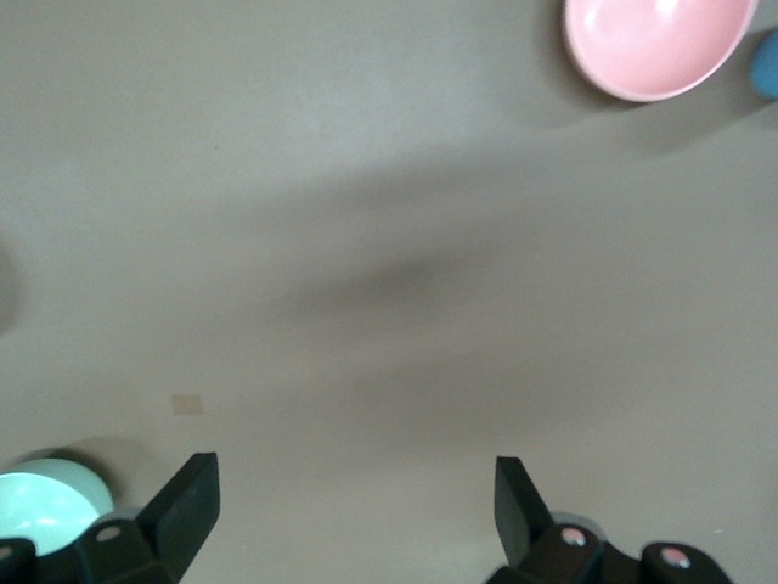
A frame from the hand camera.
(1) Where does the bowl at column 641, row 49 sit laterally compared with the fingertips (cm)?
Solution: 21.5 centimetres right
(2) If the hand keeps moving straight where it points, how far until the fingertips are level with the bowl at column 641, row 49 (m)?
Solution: 0.241 metres
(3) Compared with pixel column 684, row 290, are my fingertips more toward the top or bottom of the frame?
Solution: bottom
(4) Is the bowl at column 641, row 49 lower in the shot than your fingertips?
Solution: no
